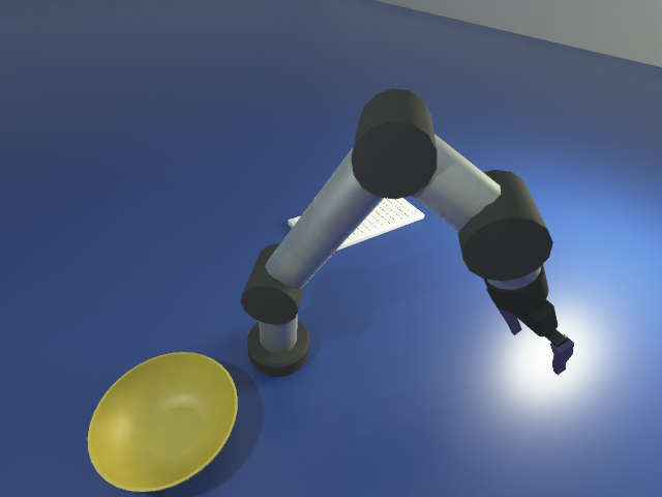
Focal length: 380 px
How far is the bowl near [162, 421] from where the picture was taken? 51.0 cm
How far is the spot at [229, 379] from where the picture was taken? 50.5 cm
How far is the spot at [365, 224] from where the picture was taken? 85.4 cm
How far is the spot at [190, 185] from where the picture was taken? 95.0 cm
